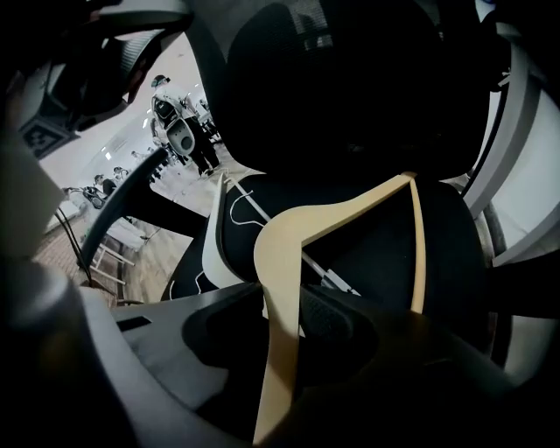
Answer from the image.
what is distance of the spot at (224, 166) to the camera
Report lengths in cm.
177.7
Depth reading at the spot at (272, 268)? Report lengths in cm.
11.1
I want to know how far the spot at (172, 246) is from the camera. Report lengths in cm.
114.4
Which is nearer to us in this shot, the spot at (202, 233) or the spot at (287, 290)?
spot at (287, 290)
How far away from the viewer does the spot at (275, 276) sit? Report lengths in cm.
10.8
